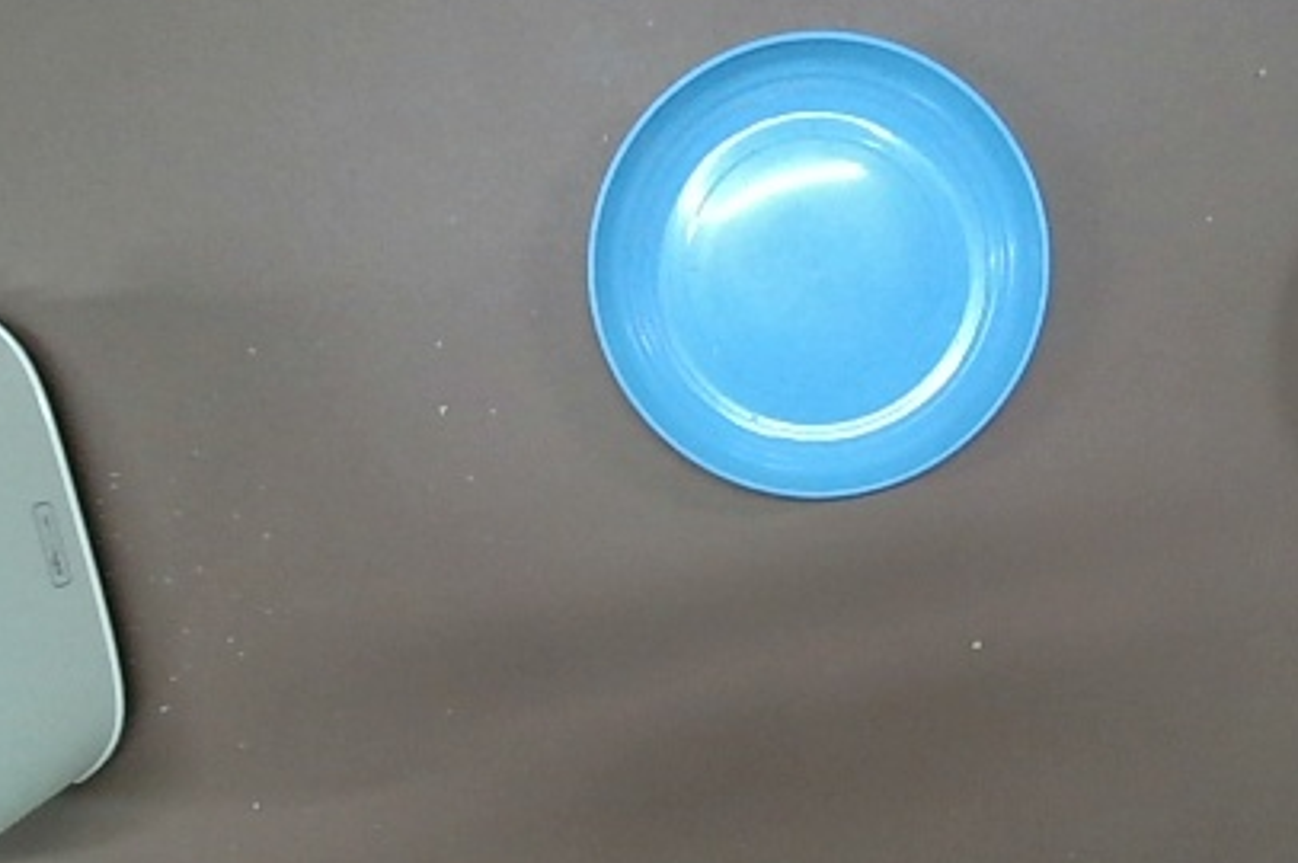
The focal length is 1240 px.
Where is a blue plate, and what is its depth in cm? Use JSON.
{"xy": [820, 241], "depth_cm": 55.0}
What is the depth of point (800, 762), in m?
0.591
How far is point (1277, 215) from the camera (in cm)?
55.2
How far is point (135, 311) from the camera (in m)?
0.563
